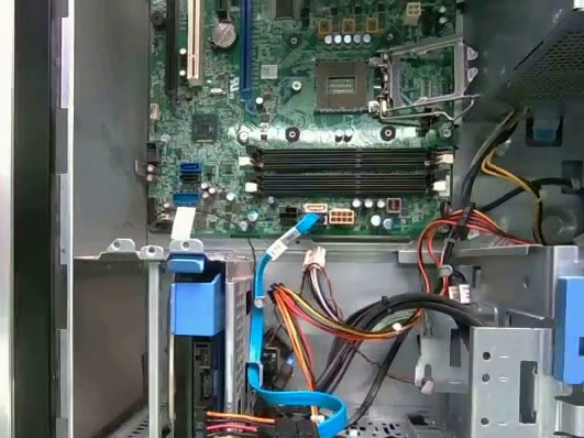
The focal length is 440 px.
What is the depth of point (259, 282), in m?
0.302
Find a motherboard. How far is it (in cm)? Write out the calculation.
Position in the image: (295, 107)
Edge pixels: (150, 117), (457, 119)
Size in pixels = sqrt((457 - 150)^2 + (119 - 117)^2) = 307 px
Physical size: about 24.0 cm
Distance = focal length * physical size / size in pixels = 440 * 24.0 / 307 = 34.4 cm
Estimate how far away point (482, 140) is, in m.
0.342
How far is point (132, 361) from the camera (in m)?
0.341
